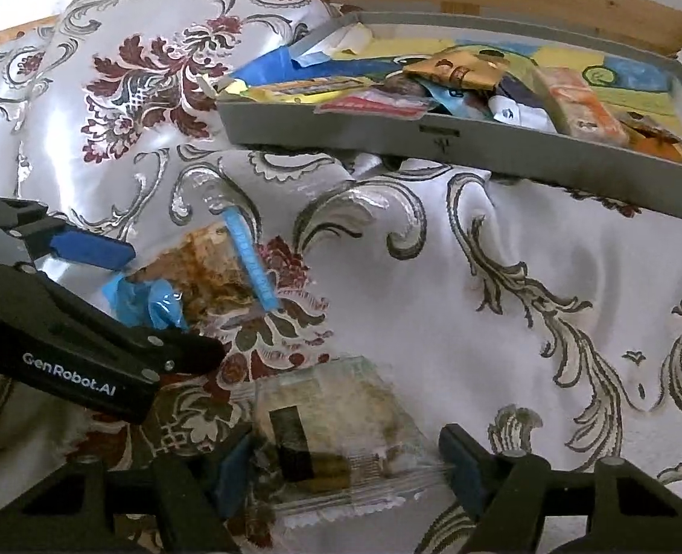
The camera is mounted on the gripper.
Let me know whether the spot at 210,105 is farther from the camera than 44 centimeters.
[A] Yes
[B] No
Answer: B
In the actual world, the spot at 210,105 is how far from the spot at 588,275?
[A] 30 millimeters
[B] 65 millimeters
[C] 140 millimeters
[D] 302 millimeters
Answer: D
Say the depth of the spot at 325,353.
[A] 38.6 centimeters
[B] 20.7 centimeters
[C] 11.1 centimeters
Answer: B
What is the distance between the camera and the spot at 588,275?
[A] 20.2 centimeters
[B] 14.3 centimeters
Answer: A
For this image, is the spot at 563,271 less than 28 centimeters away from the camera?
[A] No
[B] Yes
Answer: B
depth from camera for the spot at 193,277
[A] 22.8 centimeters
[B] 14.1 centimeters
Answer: A
